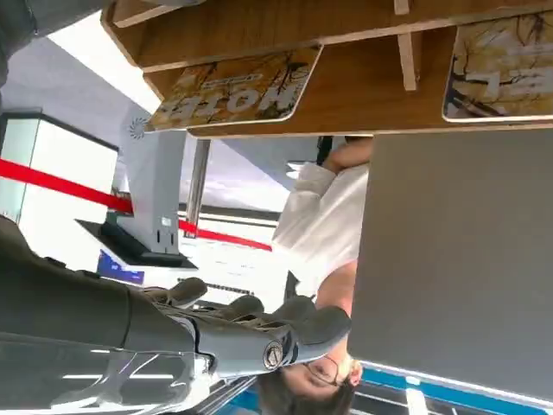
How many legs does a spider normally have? Eight legs
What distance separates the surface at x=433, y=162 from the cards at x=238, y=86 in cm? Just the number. 22.2
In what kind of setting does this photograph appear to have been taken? A brightly lit indoor space
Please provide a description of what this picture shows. An upside-down view shows a dark robotic hand near a wooden surface holding printed yellowish panels, with a person in a light top and glasses in the background of a bright indoor space.
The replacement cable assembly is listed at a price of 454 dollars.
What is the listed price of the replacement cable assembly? 454 dollars
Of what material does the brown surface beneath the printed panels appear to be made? Wood
